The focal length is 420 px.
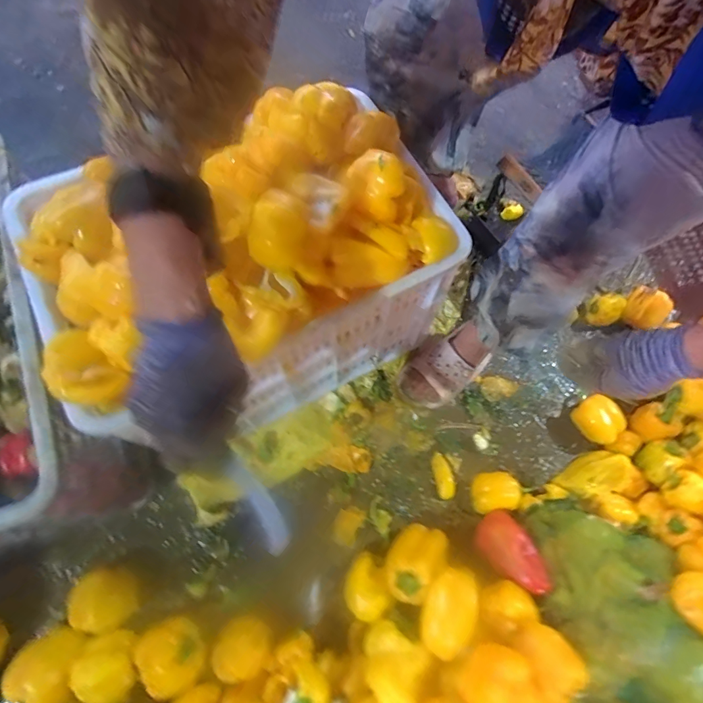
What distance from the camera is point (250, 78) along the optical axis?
313mm

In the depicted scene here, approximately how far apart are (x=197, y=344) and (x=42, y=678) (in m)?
0.602

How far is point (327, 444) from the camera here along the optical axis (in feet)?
2.397

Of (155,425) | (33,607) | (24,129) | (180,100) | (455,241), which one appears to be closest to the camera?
(180,100)

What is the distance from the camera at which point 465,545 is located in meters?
0.680

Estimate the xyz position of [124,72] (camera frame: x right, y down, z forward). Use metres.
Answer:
(-0.127, -0.158, 0.249)

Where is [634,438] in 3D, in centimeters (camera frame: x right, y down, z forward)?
(51.8, 16.0, 72.2)

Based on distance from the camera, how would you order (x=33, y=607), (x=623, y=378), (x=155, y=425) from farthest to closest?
(x=33, y=607) → (x=623, y=378) → (x=155, y=425)

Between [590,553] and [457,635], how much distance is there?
242 millimetres

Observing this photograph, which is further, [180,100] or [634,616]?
[634,616]

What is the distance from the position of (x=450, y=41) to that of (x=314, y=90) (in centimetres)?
17.6

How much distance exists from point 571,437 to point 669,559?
0.236m

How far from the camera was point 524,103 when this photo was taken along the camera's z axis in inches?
36.05

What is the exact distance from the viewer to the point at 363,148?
0.521m

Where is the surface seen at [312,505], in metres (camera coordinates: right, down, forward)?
(-0.062, 0.257, 0.702)

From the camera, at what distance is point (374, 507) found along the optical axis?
0.712 meters

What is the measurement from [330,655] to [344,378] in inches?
16.37

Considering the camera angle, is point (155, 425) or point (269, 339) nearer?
point (155, 425)

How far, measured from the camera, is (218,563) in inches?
26.40

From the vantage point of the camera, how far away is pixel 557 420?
768 mm

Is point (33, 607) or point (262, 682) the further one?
point (33, 607)

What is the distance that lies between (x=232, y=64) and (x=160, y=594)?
2.334 feet

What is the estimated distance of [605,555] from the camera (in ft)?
1.964
